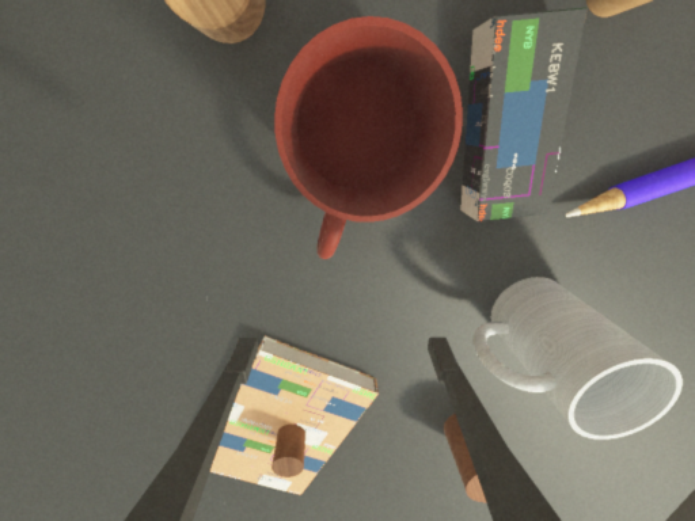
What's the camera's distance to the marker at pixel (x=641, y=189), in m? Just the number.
0.223
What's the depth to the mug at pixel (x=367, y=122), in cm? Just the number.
20.7
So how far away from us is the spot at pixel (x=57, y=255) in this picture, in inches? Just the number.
9.4
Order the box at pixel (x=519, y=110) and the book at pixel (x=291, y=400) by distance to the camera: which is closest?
box
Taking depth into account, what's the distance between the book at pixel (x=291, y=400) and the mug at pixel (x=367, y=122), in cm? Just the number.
24.6
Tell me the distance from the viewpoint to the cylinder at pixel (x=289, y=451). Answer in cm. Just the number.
27.5
